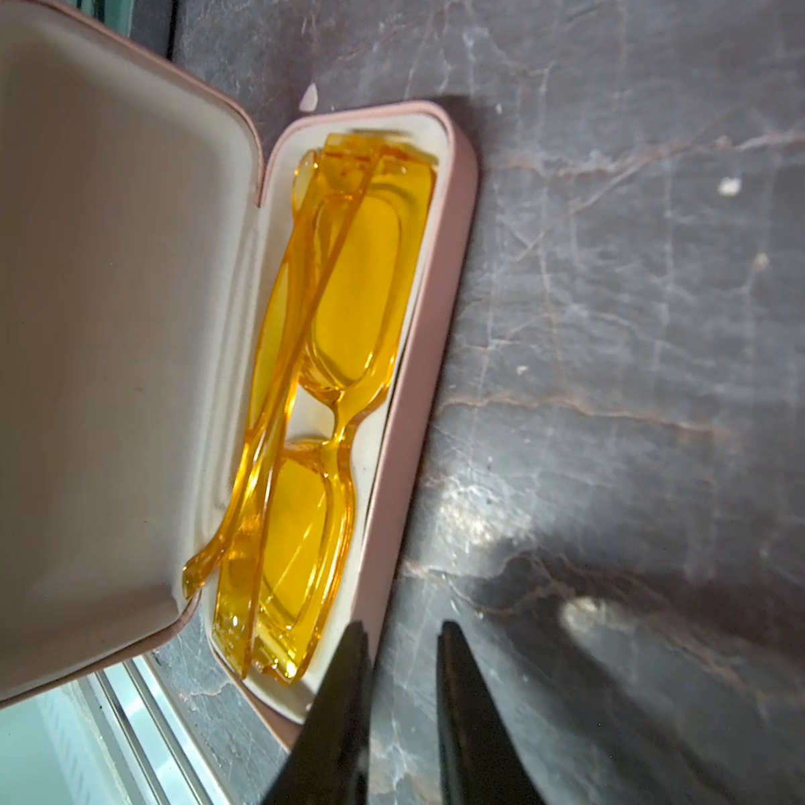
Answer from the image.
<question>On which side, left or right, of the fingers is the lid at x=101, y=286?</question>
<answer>left</answer>
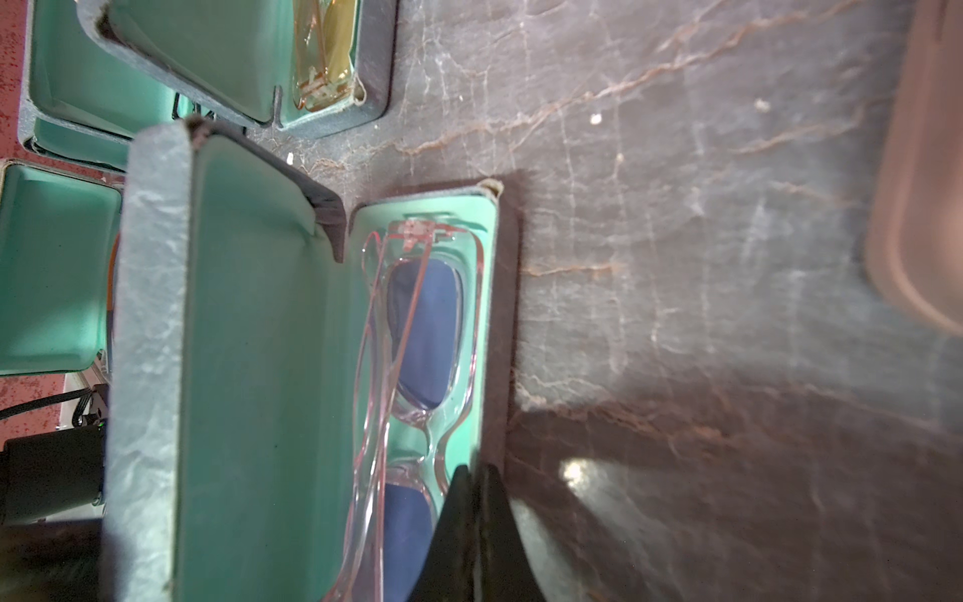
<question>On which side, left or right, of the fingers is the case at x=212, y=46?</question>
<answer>left</answer>
